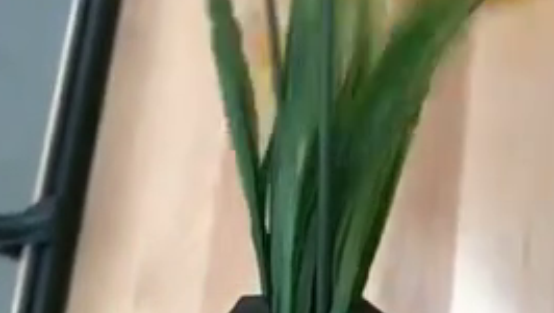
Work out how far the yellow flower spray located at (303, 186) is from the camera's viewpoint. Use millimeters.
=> Its depth is about 101 mm.
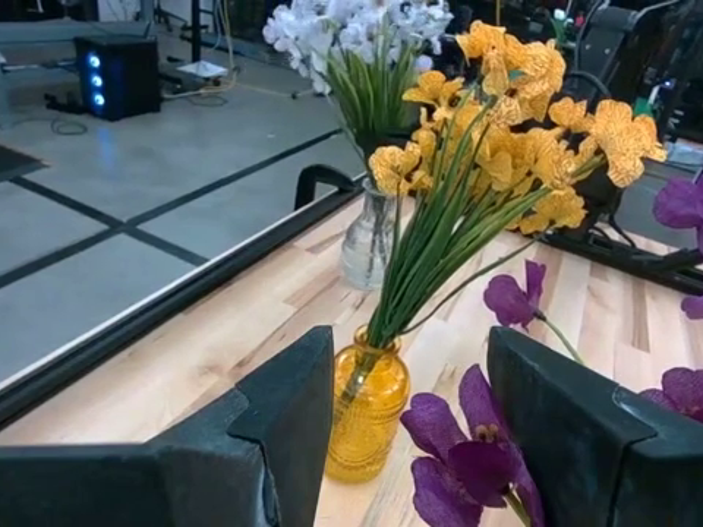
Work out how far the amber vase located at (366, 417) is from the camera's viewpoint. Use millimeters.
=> Its depth is about 339 mm.
